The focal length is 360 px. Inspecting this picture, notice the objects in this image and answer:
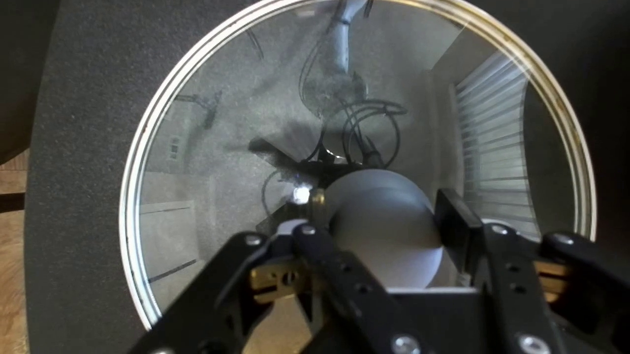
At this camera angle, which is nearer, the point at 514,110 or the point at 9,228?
the point at 514,110

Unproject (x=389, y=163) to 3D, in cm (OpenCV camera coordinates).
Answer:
(4.2, -0.8, 20.9)

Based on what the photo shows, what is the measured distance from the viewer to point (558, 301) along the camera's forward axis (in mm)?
116

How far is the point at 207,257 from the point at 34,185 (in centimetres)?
10.5

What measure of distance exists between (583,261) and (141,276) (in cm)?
19.9

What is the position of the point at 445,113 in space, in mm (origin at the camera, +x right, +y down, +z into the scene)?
(73, -37, 207)

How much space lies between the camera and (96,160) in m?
0.20

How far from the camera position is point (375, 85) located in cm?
20.4

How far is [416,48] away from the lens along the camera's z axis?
0.20 metres

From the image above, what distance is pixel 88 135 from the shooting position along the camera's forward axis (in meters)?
0.20

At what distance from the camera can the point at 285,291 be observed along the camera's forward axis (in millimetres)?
119

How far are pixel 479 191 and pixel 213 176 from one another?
0.505 feet

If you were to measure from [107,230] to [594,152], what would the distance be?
0.948 ft

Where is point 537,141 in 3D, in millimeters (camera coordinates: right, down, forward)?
(128, -21, 210)

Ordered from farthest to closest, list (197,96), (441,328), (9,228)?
(9,228) > (197,96) > (441,328)

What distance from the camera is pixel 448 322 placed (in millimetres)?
86

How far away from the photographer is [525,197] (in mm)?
213

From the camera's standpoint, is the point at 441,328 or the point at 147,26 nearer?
the point at 441,328

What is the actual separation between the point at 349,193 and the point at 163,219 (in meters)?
0.11

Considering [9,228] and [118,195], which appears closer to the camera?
[118,195]

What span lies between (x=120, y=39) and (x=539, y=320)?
0.739 ft

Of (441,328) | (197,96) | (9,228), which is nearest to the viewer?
(441,328)

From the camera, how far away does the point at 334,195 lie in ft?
0.55
